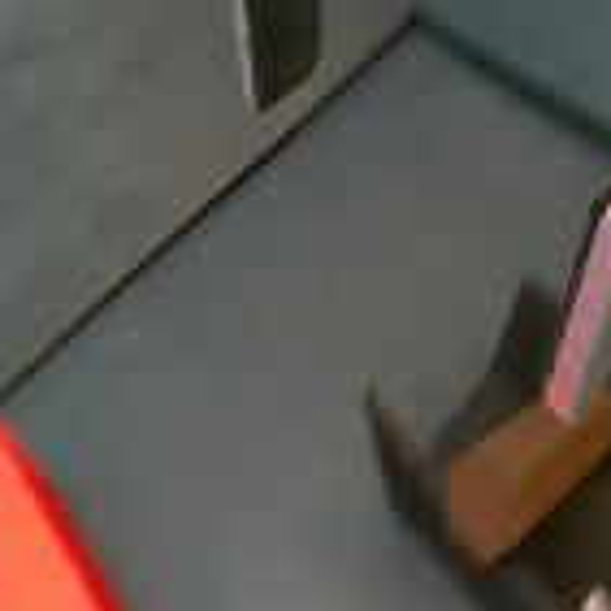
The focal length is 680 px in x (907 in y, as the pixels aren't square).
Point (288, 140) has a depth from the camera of 48.4 centimeters.
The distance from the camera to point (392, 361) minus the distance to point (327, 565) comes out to 4.9 centimeters.
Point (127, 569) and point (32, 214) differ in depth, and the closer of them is point (127, 569).
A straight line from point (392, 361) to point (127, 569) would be 15.9 centimeters long.
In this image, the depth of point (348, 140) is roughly 47.0 centimeters.
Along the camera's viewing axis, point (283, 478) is 35.3 centimeters out.
